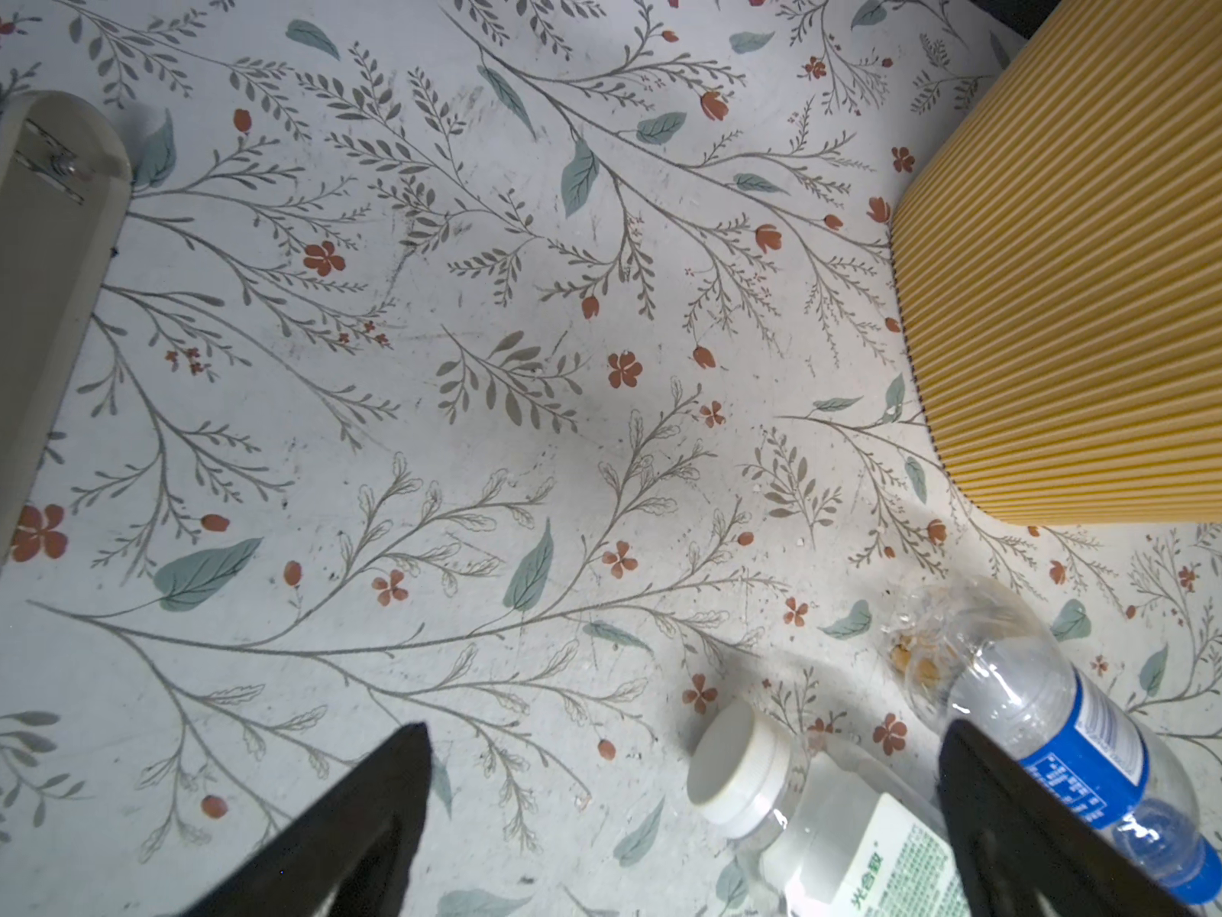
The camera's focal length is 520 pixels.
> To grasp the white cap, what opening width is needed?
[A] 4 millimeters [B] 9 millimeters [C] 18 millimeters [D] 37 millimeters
D
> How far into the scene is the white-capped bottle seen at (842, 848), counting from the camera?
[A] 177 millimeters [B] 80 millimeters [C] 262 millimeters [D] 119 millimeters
A
